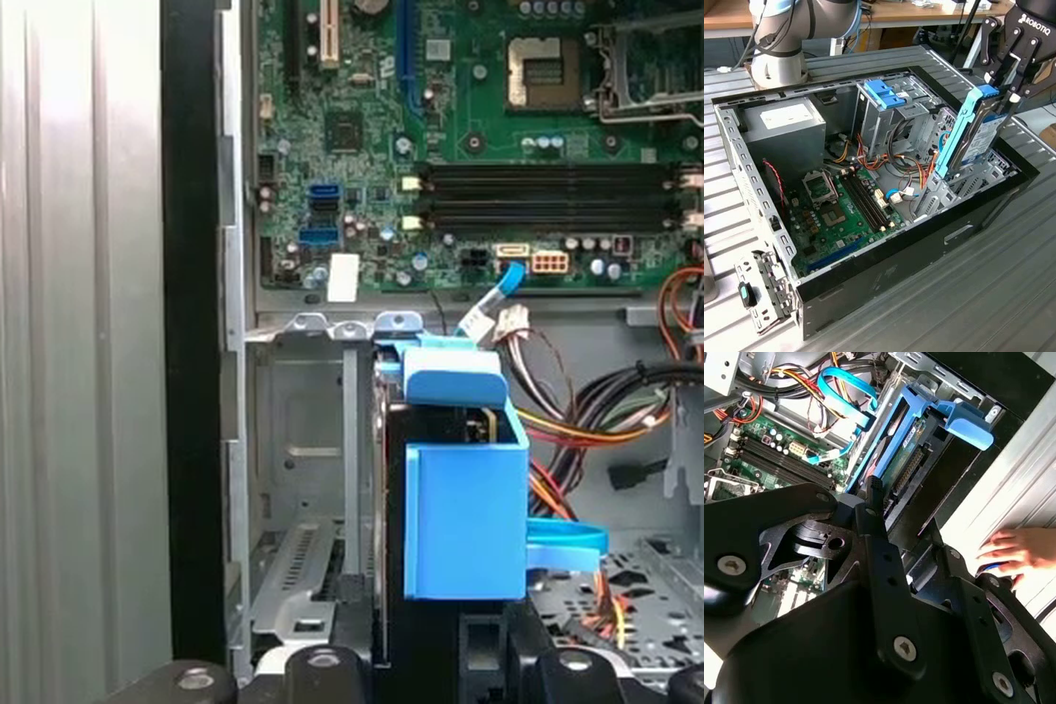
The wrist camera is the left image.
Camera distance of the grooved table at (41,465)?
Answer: Roughly 45.3 centimetres.
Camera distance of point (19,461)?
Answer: Roughly 45.1 centimetres.
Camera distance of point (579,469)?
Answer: Roughly 37.0 centimetres.
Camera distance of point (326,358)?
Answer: Roughly 42.9 centimetres.
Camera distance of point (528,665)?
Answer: Roughly 11.7 centimetres.
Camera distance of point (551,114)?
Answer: Roughly 40.1 centimetres.
